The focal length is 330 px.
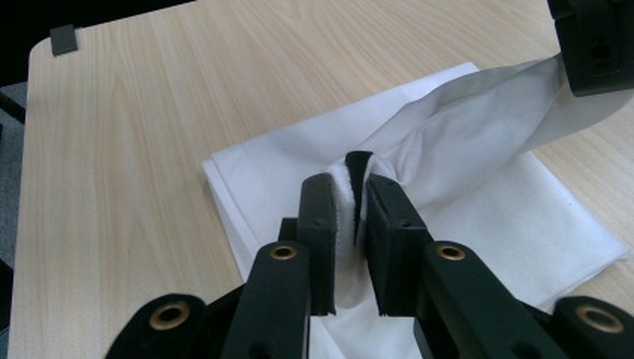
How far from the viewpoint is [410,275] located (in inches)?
3.05

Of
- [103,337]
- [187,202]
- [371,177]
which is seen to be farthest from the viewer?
[187,202]

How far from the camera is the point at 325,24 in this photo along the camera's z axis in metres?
0.30

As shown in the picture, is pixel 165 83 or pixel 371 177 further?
pixel 165 83

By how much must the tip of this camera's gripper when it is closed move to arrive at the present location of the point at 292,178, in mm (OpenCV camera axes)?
(-24, -7, 88)

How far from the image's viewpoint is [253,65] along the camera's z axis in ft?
0.90

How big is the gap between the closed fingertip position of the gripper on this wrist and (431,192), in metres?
0.06

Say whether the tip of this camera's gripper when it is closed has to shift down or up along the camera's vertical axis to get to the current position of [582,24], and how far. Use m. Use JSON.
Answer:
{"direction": "up", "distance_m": 0.056}

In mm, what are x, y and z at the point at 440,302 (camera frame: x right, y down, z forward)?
(24, 24, 62)

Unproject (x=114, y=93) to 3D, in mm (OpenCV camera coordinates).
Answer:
(-163, -69, 260)

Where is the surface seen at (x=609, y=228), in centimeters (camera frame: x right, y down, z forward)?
(16.6, 2.8, 18.3)

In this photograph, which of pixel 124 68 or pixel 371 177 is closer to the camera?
pixel 371 177

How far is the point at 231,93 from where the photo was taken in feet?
0.84

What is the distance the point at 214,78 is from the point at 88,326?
191 mm

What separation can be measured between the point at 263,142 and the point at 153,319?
157 millimetres

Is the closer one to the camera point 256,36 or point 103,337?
point 103,337

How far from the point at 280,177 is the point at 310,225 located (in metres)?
0.13

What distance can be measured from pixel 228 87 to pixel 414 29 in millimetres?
178

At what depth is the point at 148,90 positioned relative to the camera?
0.854ft

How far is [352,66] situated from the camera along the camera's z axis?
0.27 m

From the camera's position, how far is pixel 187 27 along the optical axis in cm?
30.9

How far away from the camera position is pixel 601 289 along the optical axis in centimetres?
16.4

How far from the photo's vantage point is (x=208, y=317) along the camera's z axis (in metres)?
0.06

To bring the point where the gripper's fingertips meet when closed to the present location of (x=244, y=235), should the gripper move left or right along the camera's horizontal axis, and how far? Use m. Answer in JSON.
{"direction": "left", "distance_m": 0.050}

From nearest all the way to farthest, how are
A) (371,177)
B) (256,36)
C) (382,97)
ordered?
(371,177) → (382,97) → (256,36)

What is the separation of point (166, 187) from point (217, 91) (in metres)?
0.09

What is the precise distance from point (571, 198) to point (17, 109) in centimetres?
48.1
